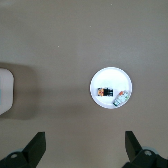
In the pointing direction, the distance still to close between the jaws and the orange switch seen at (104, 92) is 16.8 inches.
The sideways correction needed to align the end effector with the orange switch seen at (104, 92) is 2.4 inches right.
